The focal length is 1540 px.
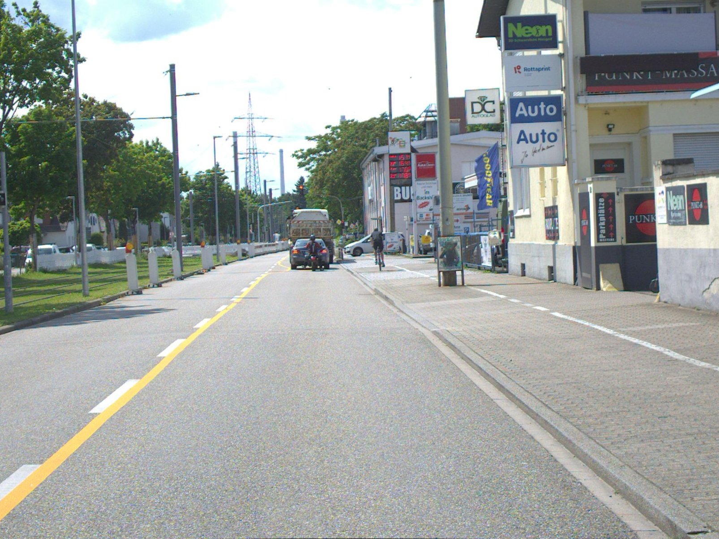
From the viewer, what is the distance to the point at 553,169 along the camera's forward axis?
38.7 m

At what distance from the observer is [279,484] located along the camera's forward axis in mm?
9593

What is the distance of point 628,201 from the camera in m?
31.3

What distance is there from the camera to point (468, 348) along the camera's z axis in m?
19.6

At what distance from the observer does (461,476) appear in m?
9.90

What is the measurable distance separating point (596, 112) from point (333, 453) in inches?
957

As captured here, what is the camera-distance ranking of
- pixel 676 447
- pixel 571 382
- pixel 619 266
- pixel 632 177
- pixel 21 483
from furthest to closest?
pixel 632 177
pixel 619 266
pixel 571 382
pixel 676 447
pixel 21 483

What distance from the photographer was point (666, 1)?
1385 inches

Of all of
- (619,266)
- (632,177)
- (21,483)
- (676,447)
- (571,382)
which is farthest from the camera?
(632,177)

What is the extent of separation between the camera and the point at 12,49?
6921cm

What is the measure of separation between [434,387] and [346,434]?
3.52m

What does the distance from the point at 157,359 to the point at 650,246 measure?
1546 centimetres

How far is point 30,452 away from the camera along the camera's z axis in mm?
10744

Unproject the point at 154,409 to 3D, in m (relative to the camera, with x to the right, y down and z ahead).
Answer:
(-1.78, 1.22, 13.41)

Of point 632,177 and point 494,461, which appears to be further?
point 632,177

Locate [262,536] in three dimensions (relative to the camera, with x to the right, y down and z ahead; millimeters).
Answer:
(-502, 1377, 7985)

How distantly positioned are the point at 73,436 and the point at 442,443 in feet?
9.33

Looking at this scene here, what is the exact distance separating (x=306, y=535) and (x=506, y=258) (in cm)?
4300

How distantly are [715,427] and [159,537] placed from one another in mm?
5004

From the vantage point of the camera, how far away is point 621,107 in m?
34.4

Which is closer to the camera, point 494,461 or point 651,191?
point 494,461

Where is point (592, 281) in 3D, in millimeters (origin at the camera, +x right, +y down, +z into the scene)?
(5087, 269, 33779)

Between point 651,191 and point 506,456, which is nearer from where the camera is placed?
point 506,456
